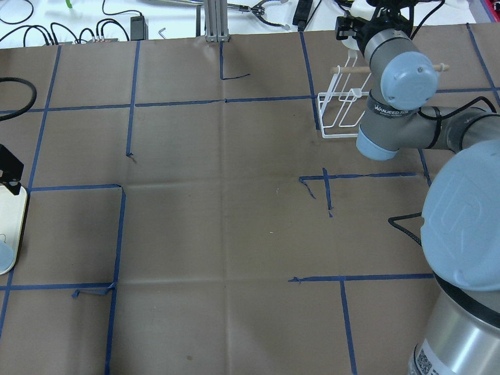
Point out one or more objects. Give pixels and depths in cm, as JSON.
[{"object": "black power adapter", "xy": [138, 27], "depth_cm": 121.0}]
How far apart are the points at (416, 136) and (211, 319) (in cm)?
52.1
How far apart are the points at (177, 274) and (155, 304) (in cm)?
7.9
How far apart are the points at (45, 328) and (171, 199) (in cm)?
38.5
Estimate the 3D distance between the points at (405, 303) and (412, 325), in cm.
4.3
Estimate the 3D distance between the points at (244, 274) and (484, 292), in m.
0.541
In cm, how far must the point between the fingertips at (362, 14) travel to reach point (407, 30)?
18.4
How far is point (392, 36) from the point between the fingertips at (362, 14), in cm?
22.3
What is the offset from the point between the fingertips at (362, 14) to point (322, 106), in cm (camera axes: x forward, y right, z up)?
14.5, -4.3, -16.5
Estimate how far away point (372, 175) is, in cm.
86.8
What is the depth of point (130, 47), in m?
1.084
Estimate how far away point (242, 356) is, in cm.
72.2
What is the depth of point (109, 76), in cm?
104.4
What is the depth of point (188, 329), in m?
0.751
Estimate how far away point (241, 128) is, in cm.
94.5
